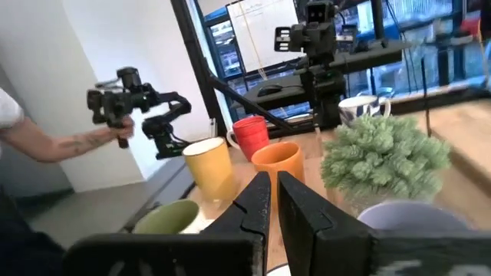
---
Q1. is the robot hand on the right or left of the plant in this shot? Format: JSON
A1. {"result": "left"}

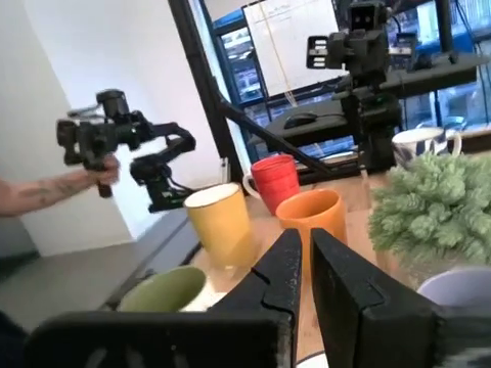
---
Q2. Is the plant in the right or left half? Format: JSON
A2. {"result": "right"}

